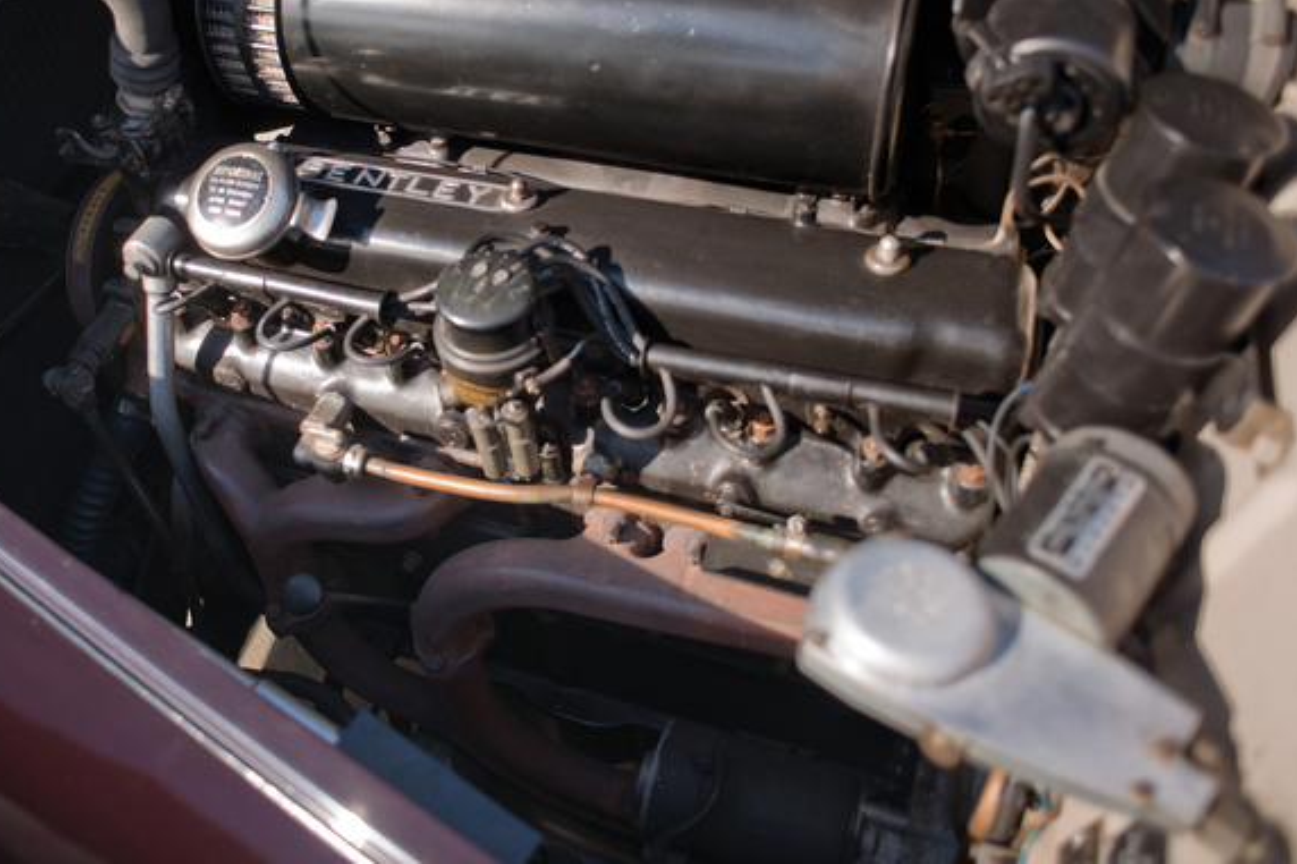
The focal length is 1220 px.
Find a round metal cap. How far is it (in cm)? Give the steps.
Position in the image: (903, 613)
Opposite edges: (810, 595), (994, 631)
Span in the image = √((994 − 810)² + (631 − 595)²) = 187 px
Actual span ≈ 9.7 cm
Distance = focal length × actual span ÷ span in the image = 1220 × 9.7 ÷ 187 = 63.3 cm
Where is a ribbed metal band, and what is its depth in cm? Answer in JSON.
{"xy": [246, 1], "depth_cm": 109.6}
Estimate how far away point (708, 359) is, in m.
0.92
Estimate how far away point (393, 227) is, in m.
1.03
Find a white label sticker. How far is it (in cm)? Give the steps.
Position in the image: (1087, 518)
Opposite edges: (1050, 565), (1125, 468)
Span in the image = √((1125 − 1050)² + (565 − 468)²) = 123 px
Actual span ≈ 6.7 cm
Distance = focal length × actual span ÷ span in the image = 1220 × 6.7 ÷ 123 = 66.5 cm
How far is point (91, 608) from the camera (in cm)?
80.1
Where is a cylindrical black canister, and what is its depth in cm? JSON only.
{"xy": [572, 41], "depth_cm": 98.2}
